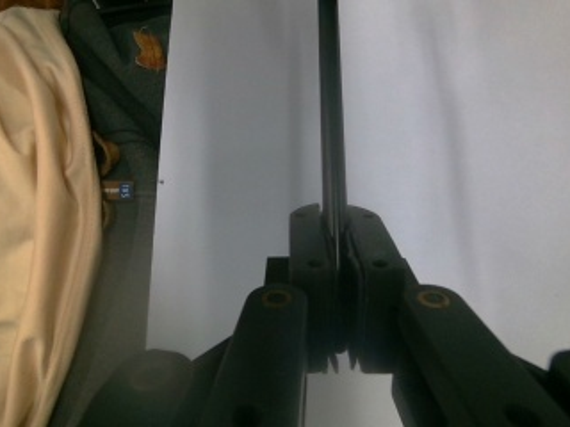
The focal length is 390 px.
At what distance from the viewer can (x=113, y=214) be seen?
0.27m

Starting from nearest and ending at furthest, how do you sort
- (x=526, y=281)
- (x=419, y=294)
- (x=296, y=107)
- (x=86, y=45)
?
(x=419, y=294) < (x=526, y=281) < (x=296, y=107) < (x=86, y=45)

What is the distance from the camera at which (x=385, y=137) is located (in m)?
0.17

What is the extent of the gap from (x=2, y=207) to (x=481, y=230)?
25.9cm

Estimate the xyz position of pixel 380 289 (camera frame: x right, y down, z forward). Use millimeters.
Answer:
(19, 15, 75)

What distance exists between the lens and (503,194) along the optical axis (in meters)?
0.16

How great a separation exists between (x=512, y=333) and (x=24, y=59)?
32.6cm

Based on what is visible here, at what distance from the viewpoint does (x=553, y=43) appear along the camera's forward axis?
0.17 m

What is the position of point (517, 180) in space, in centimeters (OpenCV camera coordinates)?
(10.0, -1.4, 16.2)

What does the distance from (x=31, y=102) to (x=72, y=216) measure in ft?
0.25

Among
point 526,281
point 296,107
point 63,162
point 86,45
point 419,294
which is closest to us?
point 419,294

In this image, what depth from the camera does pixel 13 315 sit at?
9.17 inches

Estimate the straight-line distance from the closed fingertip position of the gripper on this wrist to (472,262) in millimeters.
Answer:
85

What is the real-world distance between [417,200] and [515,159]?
0.04 meters

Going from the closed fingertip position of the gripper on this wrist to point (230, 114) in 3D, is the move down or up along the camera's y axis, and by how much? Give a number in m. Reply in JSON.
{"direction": "up", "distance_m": 0.055}

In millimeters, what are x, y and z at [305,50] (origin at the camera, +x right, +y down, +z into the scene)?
(10, -80, 188)

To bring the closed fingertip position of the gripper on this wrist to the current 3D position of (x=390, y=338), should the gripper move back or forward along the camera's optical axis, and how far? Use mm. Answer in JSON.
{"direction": "back", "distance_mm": 35}

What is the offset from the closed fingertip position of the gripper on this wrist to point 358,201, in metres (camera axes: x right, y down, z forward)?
(0.021, -0.012, 0.062)

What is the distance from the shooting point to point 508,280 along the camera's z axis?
0.16m

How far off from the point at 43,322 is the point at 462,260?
23.3 centimetres

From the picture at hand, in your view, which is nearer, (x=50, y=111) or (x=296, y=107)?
(x=296, y=107)

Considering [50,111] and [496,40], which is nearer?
[496,40]

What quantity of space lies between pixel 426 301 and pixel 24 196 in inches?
9.65

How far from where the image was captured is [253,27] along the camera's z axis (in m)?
0.20

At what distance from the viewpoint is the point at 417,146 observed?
17.2 centimetres

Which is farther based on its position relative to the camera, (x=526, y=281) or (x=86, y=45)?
(x=86, y=45)

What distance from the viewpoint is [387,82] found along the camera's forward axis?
7.02 inches
